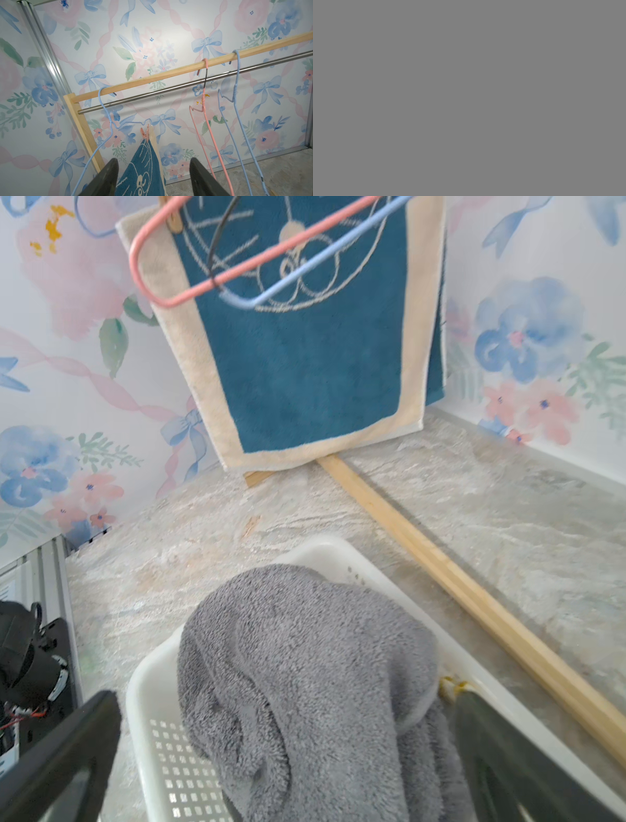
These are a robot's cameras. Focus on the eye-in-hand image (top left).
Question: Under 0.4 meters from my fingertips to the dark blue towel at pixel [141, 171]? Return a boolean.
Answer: True

